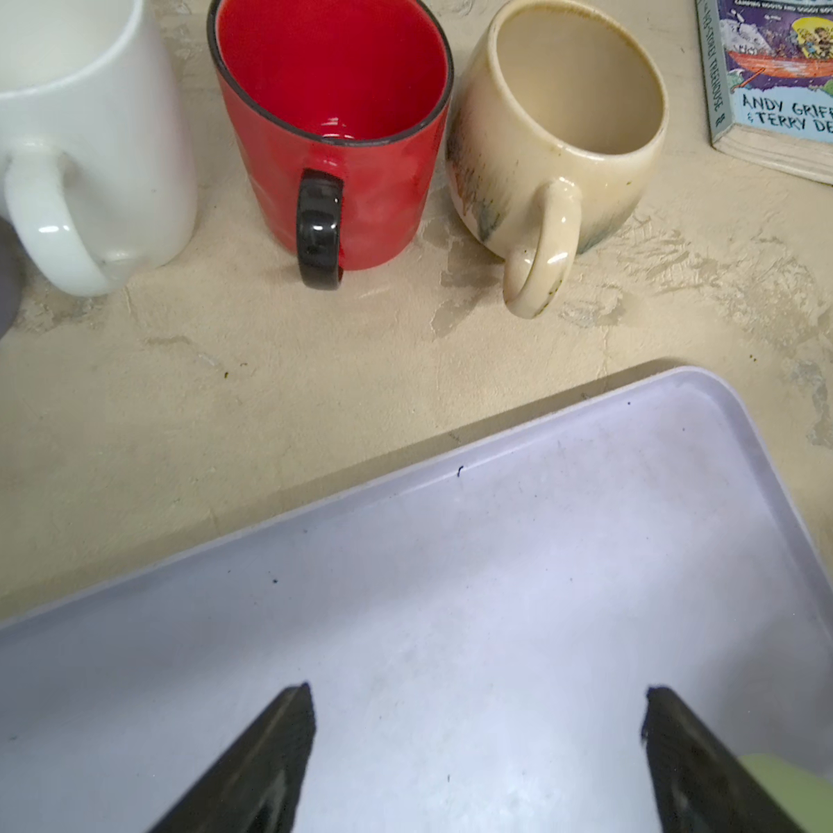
Prompt: Would it be wrong to say the gripper is to the right of the book in the wrist camera image?
Response: Yes

Prompt: A robot must reject the incorrect claim about distance to the camera. Which does it reject: the book is nearer or the red mug is nearer?
Response: The book is nearer

Prompt: If the book and the red mug swapped places, would the book end up farther from the camera than it is now?
Response: No

Prompt: Is this statement true or false: the red mug is not to the right of the book?
Response: True

